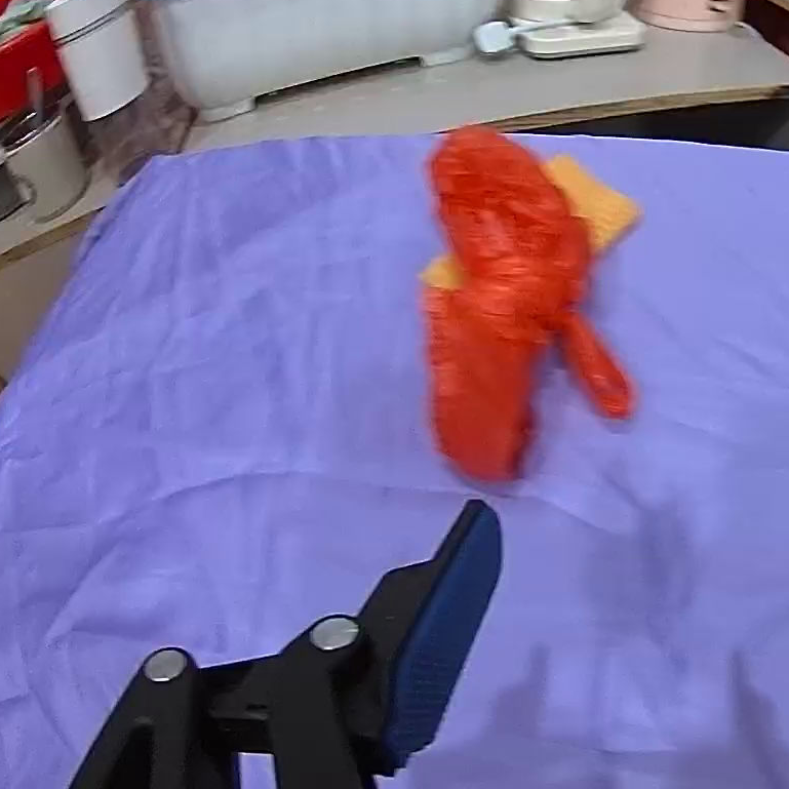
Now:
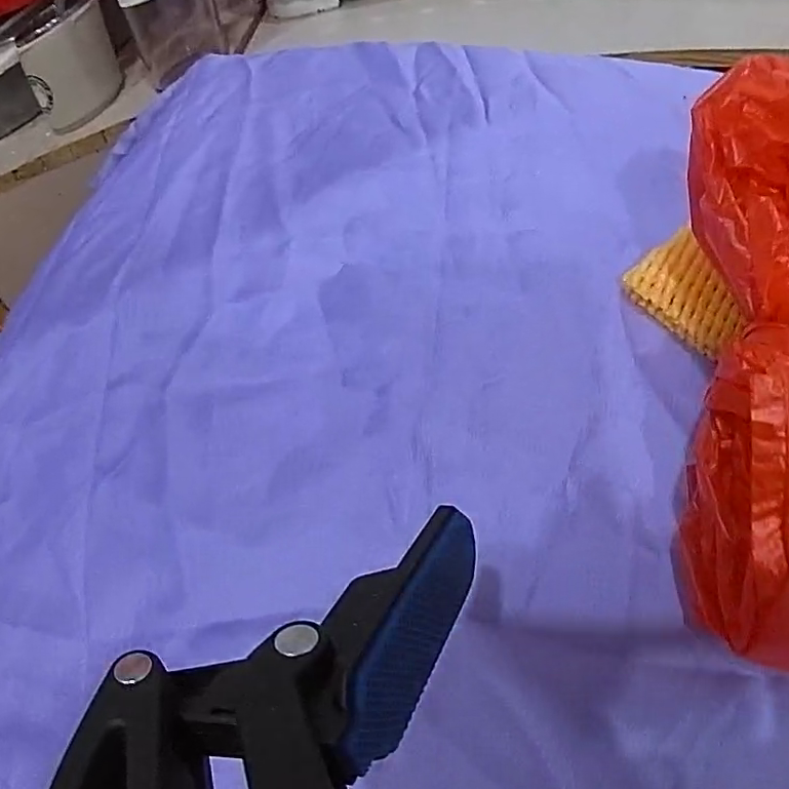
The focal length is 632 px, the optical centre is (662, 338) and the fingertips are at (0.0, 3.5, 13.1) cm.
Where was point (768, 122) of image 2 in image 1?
[458, 163]
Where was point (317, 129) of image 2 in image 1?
[238, 205]
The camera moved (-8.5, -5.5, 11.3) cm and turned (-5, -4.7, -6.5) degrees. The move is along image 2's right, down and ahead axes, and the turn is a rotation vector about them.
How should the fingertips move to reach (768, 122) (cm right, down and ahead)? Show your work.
In image 1: (458, 163)
Lens distortion: too large to triangulate
Depth by eye ~ 15.4 cm
Right of the camera ~ 2.7 cm
Down from the camera ~ -5.5 cm
Offset = (right, down, depth) - fingertips = (2.7, -5.5, 15.4) - (0.0, 3.5, 13.1) = (2.7, -9.0, 2.3) cm
Between the fingers? no
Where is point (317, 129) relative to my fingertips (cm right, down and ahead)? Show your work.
In image 1: (238, 205)
Lens distortion: too large to triangulate
Depth by eye ~ 26.8 cm
Right of the camera ~ -17.2 cm
Down from the camera ~ -10.4 cm
Offset = (right, down, depth) - fingertips = (-17.2, -10.4, 26.8) - (0.0, 3.5, 13.1) = (-17.2, -13.9, 13.7) cm
Between the fingers? no
